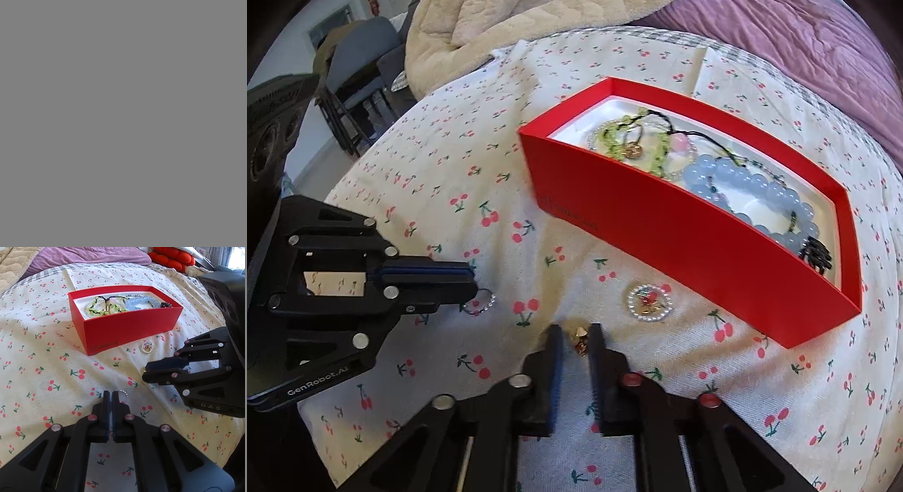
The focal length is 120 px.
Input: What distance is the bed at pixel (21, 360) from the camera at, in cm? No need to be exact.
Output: It's 12 cm away.
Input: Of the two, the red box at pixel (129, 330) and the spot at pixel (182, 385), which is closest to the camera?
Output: The spot at pixel (182, 385).
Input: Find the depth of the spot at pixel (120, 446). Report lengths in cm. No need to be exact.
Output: Approximately 10 cm.
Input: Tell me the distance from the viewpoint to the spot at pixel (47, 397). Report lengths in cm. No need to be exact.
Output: Close to 11 cm.
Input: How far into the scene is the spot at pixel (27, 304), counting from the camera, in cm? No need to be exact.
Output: 18 cm.
